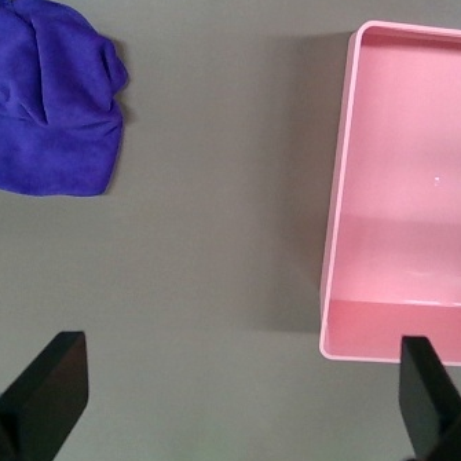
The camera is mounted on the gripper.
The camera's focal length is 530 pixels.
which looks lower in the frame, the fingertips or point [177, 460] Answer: point [177, 460]
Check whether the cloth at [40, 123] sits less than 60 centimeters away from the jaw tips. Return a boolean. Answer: true
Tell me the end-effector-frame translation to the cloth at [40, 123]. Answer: 21.7 centimeters to the left / 4.7 centimeters up / 34.9 centimeters forward
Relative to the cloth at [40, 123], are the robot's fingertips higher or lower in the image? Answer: lower
